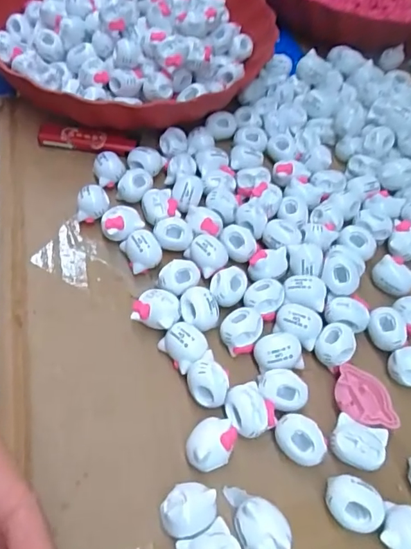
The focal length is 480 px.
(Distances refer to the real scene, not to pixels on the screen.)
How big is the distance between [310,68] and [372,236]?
163 millimetres

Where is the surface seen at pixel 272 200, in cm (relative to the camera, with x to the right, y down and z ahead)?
(4.6, -5.1, 33.2)

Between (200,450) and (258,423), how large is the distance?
1.34 inches

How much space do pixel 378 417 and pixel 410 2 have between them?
0.50 meters

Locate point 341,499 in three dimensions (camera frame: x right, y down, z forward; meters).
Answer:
(0.063, 0.104, 0.237)

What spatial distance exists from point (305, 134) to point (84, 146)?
0.17 meters

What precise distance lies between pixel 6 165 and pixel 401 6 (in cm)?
47.5

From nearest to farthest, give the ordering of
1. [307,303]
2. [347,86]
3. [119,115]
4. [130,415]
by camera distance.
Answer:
1. [130,415]
2. [307,303]
3. [119,115]
4. [347,86]

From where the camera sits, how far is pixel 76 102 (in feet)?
1.02

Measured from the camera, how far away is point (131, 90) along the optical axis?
347 millimetres

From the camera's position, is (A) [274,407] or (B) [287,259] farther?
(B) [287,259]

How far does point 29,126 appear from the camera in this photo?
0.36 metres

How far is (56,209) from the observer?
0.32 metres

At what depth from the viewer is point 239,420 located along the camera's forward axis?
9.88 inches

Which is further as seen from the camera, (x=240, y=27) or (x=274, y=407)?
(x=240, y=27)

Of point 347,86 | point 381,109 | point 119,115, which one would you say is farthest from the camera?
point 347,86

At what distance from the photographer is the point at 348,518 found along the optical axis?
0.777ft

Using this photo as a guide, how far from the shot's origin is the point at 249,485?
0.816 feet

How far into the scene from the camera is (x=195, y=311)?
280 millimetres

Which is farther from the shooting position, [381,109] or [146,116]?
[381,109]

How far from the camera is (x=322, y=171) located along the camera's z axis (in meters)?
0.36

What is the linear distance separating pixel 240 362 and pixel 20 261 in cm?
14.9

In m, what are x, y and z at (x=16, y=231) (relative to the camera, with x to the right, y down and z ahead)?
(-0.126, -0.028, 0.309)
